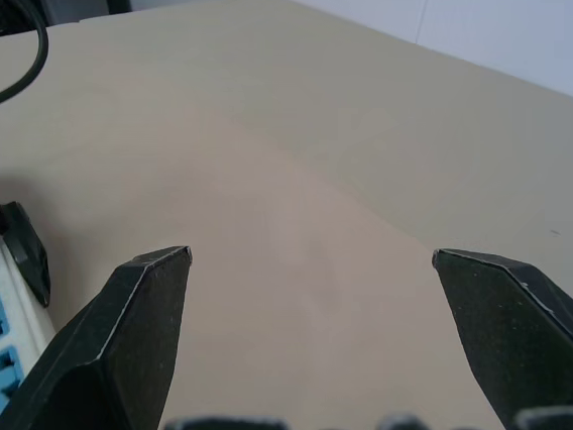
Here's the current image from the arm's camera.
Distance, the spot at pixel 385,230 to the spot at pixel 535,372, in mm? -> 245 mm
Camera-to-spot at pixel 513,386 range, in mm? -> 72 mm
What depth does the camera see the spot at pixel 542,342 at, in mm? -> 65 mm
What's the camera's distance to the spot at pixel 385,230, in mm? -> 309 mm
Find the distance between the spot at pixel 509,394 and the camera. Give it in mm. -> 74 mm
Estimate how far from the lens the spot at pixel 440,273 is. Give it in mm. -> 100 mm
